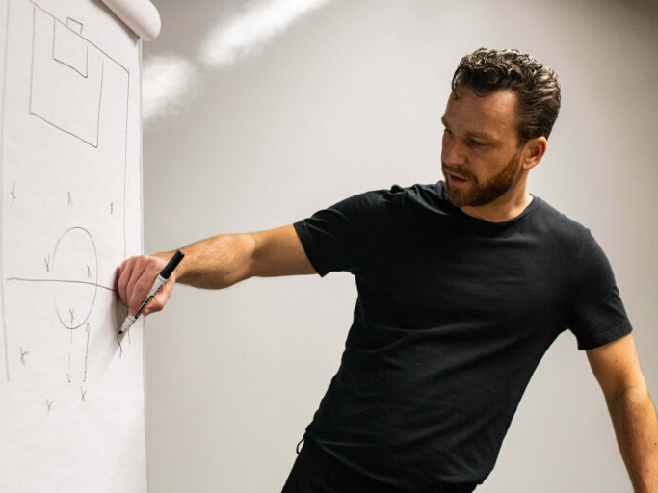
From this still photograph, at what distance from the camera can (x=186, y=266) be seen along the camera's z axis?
94 centimetres

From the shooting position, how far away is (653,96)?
86.9 inches

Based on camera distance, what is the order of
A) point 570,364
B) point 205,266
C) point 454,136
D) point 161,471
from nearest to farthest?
point 205,266, point 454,136, point 161,471, point 570,364

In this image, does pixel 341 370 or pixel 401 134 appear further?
pixel 401 134

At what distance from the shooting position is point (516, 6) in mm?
2084

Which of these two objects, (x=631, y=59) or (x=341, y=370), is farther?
(x=631, y=59)

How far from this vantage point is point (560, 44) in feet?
6.94

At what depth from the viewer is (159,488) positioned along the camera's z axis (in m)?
1.72

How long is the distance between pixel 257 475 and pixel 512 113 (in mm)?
1211

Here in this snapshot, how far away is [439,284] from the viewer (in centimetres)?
116

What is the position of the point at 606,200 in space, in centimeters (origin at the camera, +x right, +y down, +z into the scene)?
(93, -15, 213)

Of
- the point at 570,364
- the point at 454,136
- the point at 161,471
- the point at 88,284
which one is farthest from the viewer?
the point at 570,364

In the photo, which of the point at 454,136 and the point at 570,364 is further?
the point at 570,364

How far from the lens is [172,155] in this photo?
69.3 inches

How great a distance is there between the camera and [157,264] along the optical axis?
2.65 feet

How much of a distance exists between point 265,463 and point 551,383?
947mm

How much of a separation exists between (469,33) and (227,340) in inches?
48.6

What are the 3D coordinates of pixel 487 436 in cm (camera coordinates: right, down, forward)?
(29, 35, 116)

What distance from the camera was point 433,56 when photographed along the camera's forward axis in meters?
2.00

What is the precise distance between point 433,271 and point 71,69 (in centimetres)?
71

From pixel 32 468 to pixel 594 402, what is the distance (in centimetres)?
187

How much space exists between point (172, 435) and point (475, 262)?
1020 mm

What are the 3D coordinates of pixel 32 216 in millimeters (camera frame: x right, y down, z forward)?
(-306, -31, 645)
